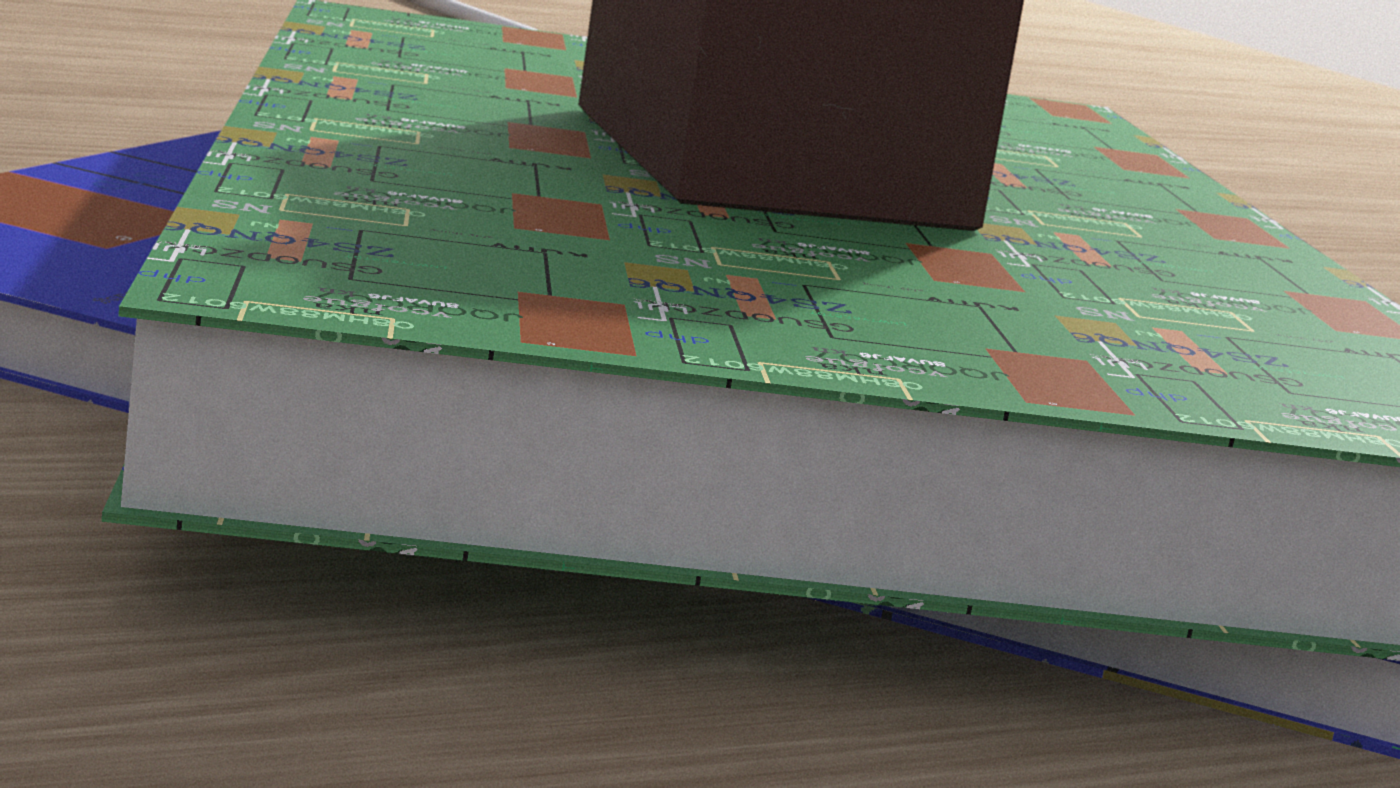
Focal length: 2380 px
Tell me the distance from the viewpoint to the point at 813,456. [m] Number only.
0.238
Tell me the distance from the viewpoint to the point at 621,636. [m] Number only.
0.253
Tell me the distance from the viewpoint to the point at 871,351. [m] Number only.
0.251
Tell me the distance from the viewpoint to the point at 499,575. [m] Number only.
0.265
